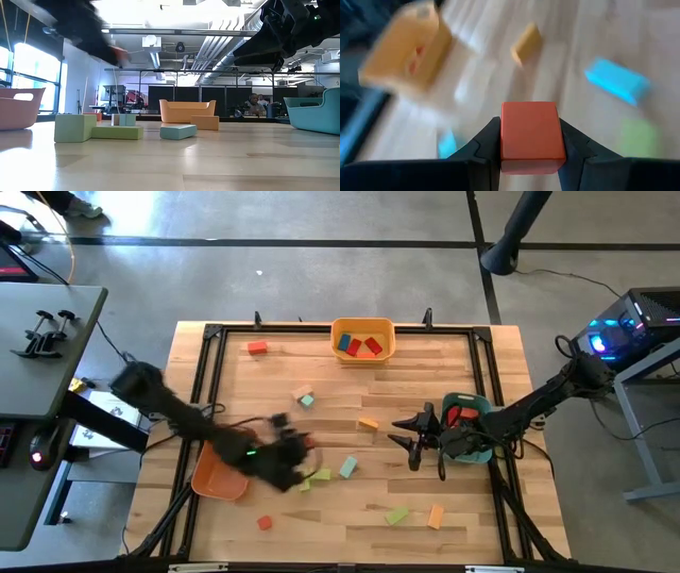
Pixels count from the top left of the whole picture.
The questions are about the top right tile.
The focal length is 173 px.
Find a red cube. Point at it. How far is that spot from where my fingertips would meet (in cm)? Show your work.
Where the fingertips would meet: at (527, 127), depth ≈ 11.0 cm
Red cube: at (530, 135), depth ≈ 8.5 cm
Ahead = object depth - fingertip depth = 8.5 - 11.0 = -2.5 cm
Right of the fingertips ≈ -0.1 cm
Down from the fingertips ≈ 0.0 cm
Total distance = √(ahead² + right² + down²) = √((-2.5)² + (-0.1)² + 0.0²) = 2.5 cm
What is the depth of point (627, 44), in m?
0.229
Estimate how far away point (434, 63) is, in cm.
37.4
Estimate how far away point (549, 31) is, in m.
0.297
